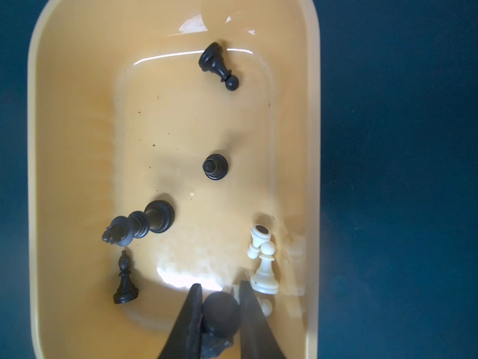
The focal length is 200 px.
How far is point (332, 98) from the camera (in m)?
0.159
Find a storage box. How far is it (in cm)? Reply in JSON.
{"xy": [70, 158], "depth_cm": 14.3}
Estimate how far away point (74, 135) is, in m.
0.146
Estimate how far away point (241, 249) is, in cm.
17.0
